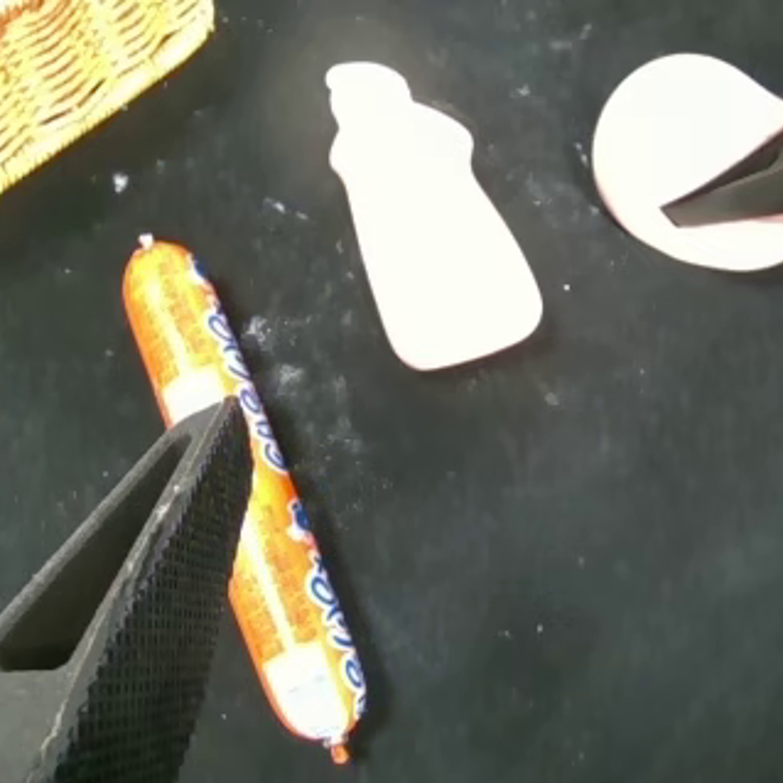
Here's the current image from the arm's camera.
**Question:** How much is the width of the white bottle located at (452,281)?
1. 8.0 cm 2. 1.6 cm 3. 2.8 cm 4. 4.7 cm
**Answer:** 4

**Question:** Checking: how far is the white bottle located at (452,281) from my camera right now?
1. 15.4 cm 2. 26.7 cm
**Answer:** 2

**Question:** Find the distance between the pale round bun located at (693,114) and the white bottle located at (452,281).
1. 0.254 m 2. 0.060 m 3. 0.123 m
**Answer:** 3

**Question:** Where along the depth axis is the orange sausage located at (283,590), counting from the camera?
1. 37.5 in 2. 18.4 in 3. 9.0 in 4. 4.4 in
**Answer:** 3

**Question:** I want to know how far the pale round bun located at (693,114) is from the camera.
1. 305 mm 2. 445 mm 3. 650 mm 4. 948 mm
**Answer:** 1

